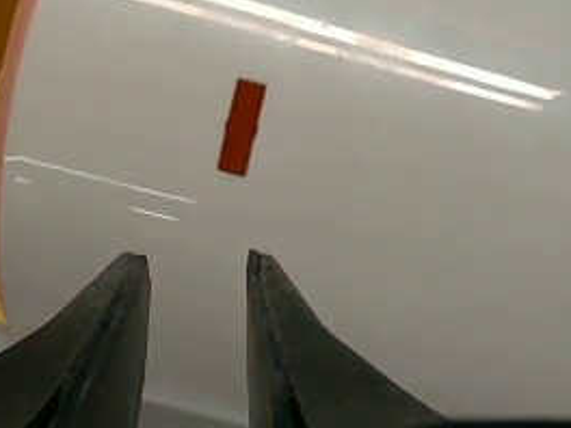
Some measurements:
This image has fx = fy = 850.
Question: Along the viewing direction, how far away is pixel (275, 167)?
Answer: 19.6 centimeters

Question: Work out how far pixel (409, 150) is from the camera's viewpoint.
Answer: 19.3 centimeters

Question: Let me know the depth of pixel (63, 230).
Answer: 20.7 centimeters

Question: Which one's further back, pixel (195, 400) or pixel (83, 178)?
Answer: pixel (195, 400)

